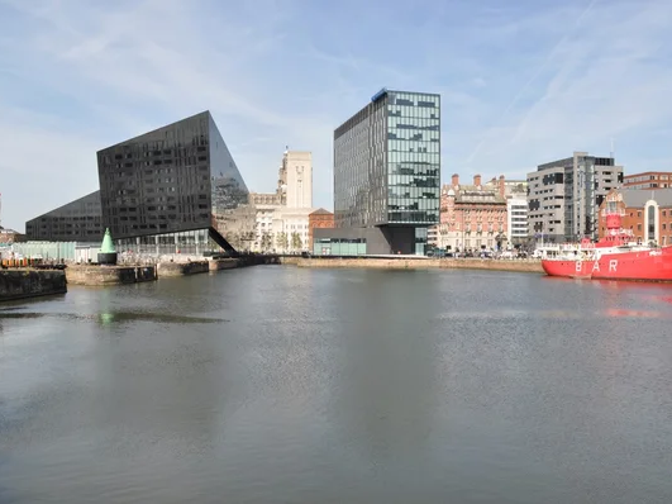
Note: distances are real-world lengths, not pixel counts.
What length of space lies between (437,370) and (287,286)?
5379 cm

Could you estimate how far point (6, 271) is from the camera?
5392cm

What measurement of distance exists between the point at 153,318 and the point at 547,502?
1352 inches

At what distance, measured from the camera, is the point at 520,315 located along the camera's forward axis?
150 feet

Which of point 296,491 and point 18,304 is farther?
point 18,304

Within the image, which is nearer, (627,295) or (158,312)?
(158,312)

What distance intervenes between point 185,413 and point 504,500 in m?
10.5

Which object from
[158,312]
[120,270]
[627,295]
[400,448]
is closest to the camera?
[400,448]

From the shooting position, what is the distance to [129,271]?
77.7 meters

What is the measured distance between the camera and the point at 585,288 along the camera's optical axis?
243 ft

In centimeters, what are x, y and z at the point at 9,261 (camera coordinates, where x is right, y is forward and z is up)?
(-3524, 6665, -103)

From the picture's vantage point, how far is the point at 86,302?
54063 mm

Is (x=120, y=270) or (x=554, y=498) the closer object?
(x=554, y=498)

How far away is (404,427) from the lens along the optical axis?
59.9 ft

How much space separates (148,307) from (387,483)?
39772mm

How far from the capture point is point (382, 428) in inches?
713

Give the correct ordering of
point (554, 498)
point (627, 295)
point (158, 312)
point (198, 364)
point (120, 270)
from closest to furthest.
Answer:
point (554, 498) < point (198, 364) < point (158, 312) < point (627, 295) < point (120, 270)

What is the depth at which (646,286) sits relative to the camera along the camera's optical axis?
244 feet

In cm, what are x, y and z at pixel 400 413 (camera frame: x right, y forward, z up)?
(208, 1973, -519)

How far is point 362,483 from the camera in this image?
561 inches

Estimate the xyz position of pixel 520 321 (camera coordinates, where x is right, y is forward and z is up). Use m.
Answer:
(12.89, 42.67, -4.81)

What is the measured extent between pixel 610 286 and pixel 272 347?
188ft

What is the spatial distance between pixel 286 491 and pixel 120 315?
33705mm
